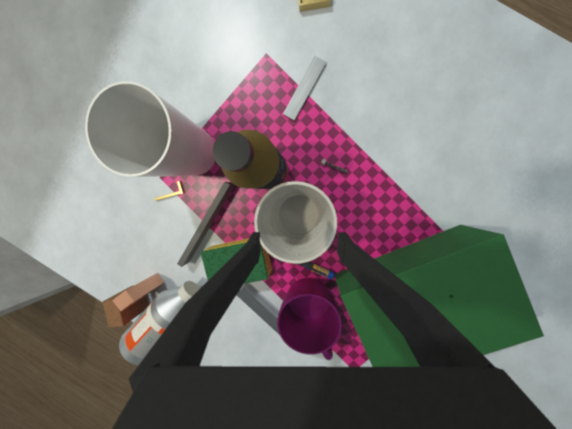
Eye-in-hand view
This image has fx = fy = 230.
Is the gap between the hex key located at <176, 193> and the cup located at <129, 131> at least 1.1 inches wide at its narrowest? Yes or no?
No
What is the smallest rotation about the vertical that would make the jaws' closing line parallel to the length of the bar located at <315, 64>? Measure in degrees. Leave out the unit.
60
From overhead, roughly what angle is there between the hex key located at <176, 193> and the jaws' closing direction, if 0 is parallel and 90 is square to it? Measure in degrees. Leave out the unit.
15
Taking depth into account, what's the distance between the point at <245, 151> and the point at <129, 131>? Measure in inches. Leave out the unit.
7.4
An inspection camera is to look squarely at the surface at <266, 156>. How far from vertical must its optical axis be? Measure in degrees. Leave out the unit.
64
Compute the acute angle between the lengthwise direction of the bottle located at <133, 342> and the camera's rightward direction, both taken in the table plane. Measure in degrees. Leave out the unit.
47
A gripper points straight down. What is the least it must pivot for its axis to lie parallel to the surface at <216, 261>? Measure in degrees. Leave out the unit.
90
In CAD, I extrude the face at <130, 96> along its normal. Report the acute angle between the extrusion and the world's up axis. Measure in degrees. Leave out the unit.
87
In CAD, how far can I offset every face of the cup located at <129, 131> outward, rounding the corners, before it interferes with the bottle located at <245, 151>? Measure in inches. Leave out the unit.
1.8
